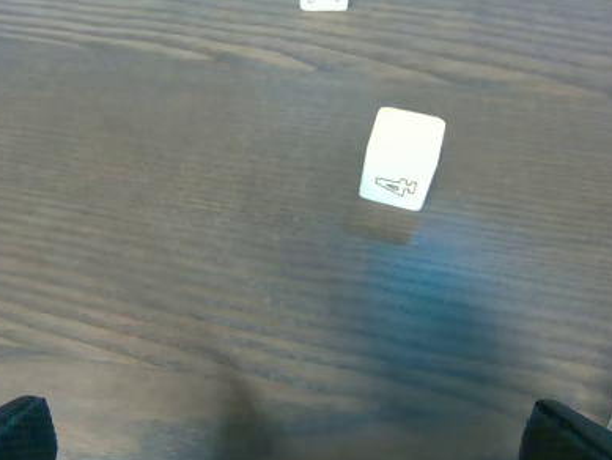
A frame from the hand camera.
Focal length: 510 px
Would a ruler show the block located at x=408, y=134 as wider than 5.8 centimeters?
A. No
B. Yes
A

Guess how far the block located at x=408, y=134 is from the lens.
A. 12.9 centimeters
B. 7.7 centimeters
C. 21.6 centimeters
C

